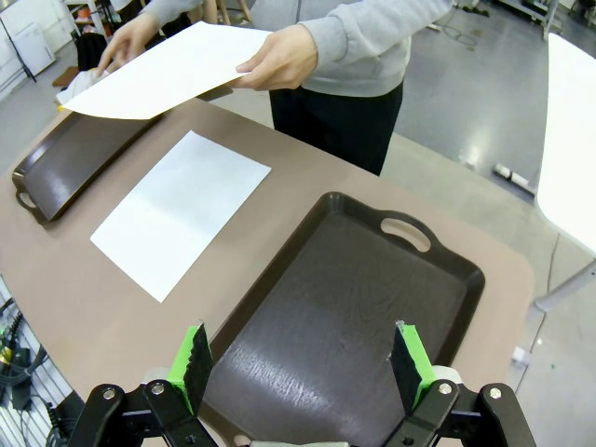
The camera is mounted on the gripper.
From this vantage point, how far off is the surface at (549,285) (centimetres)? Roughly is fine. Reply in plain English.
It's roughly 136 centimeters from the lens.
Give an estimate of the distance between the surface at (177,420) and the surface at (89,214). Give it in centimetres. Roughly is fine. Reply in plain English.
That's roughly 62 centimeters.
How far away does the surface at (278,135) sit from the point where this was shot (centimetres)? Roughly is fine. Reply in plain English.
Somewhere near 63 centimeters.
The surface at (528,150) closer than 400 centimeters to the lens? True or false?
true
